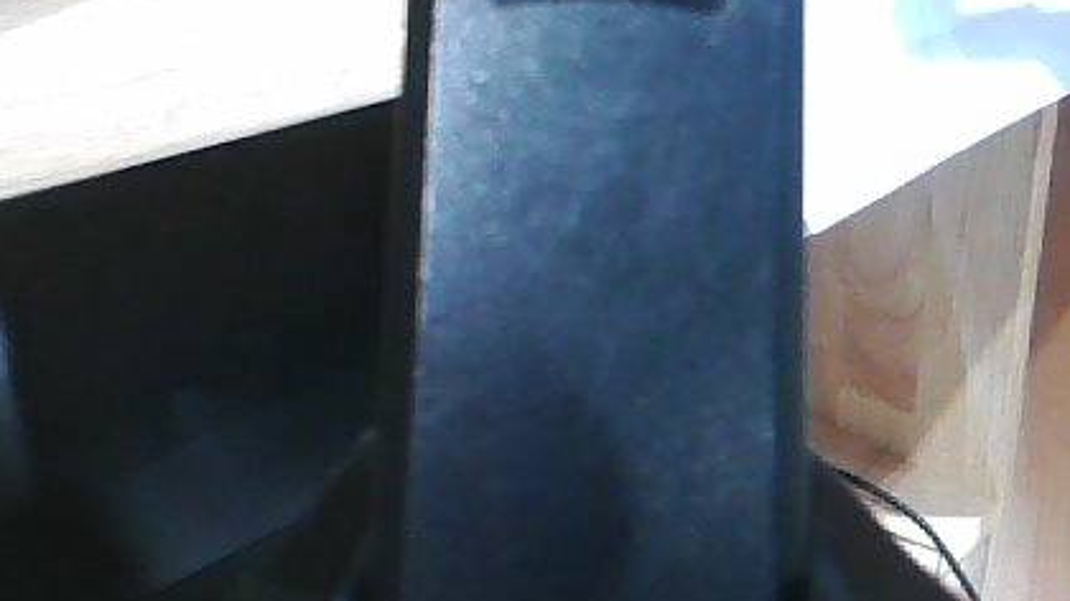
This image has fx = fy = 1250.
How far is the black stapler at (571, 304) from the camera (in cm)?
9.0
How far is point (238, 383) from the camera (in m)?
0.603
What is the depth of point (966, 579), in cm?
73.4
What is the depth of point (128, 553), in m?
0.589
